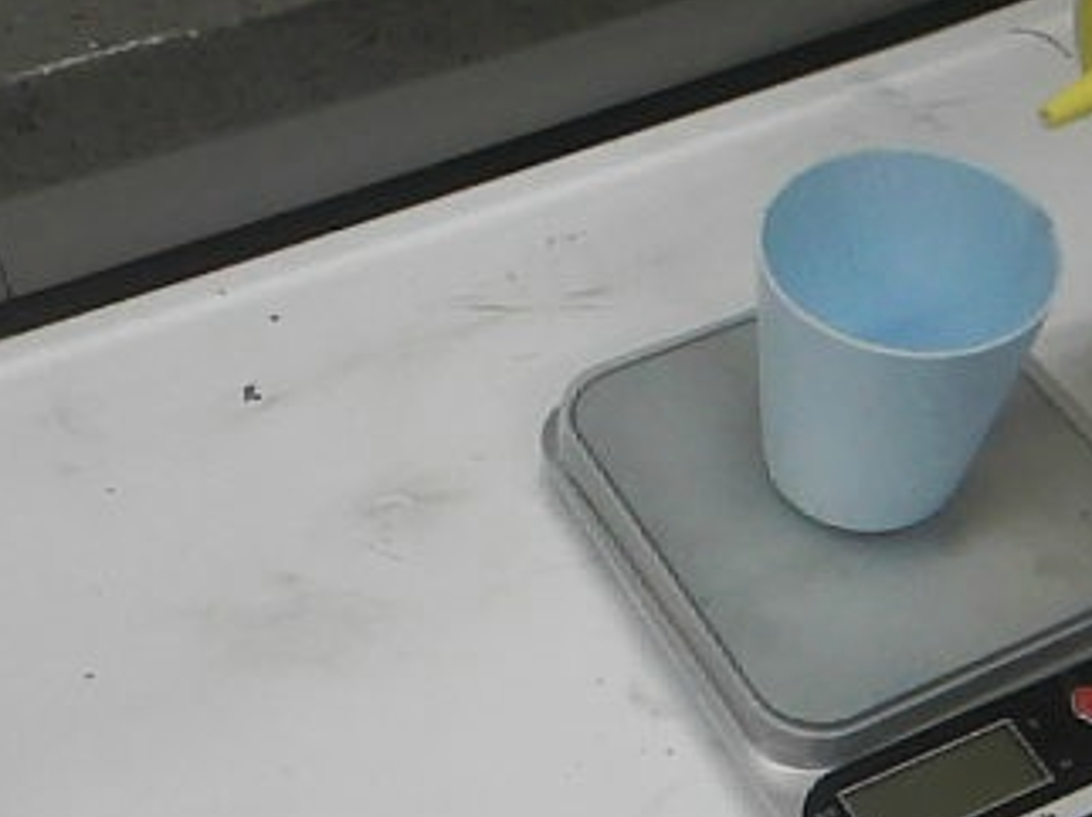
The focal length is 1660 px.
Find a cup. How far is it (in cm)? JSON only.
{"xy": [907, 262], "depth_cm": 44.2}
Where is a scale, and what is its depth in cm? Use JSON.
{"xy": [998, 693], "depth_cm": 44.9}
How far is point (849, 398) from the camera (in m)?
0.411
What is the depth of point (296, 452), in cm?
52.9
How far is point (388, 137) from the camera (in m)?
0.580
